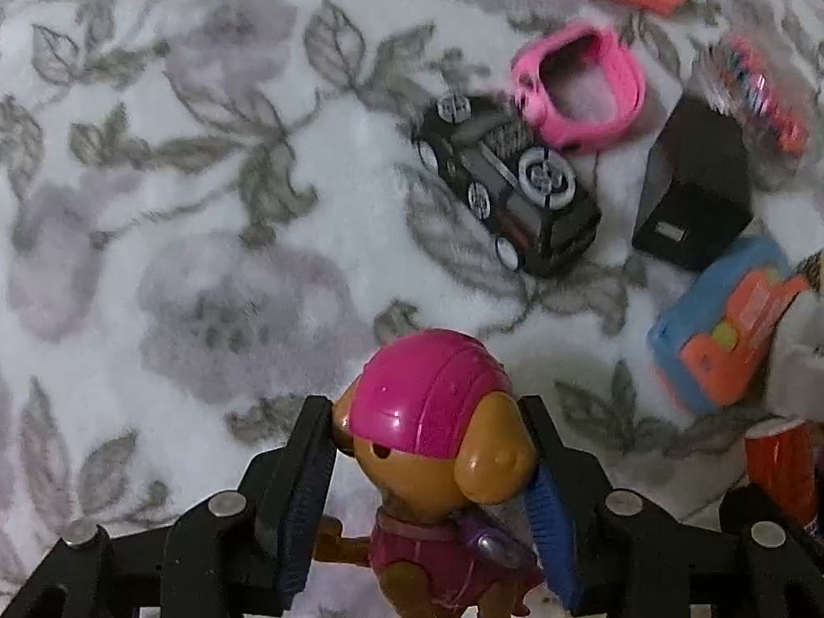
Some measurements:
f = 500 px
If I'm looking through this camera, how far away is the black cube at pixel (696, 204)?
14.1 centimetres
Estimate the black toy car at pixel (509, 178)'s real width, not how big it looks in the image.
3.3 centimetres
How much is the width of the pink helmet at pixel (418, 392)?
2.4 centimetres
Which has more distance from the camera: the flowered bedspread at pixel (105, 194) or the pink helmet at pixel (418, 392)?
The flowered bedspread
